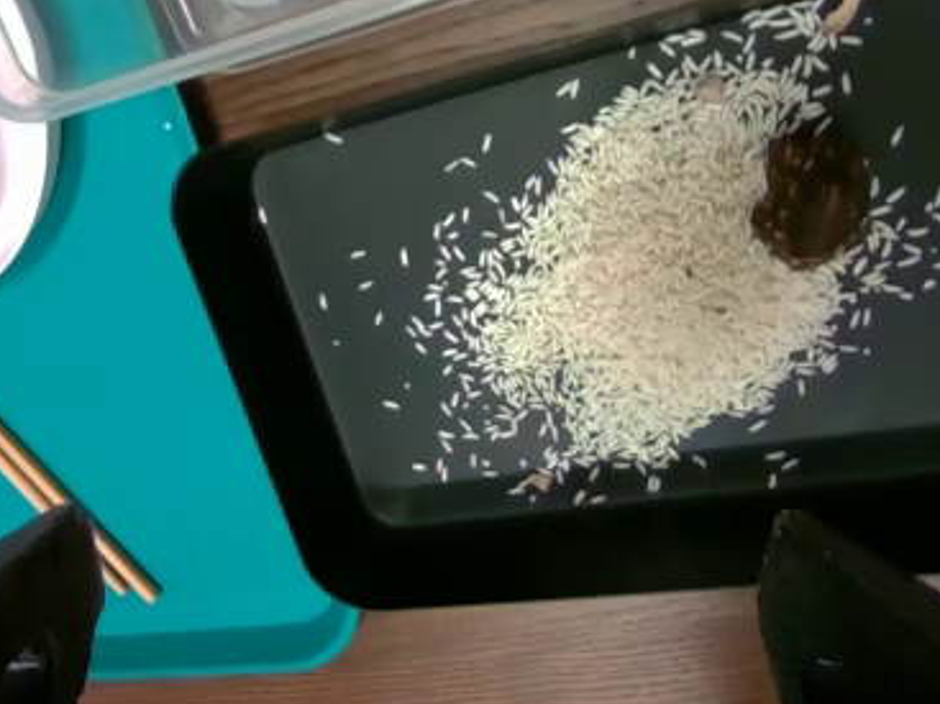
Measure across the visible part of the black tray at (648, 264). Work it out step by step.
Actual span ≈ 19.3 cm
Edges: (623, 35), (684, 585)
Apparent span = √((684 - 623)² + (585 - 35)²) = 553 px
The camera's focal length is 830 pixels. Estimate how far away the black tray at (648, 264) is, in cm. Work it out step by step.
Depth = focal length · actual span / apparent span = 830 · 19.3 / 553 = 29.0 cm
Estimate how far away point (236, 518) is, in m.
0.377
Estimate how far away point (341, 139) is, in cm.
30.6
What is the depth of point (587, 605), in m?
0.340
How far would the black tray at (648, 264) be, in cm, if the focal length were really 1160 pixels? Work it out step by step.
Depth = focal length · actual span / apparent span = 1160 · 19.3 / 553 = 40.5 cm
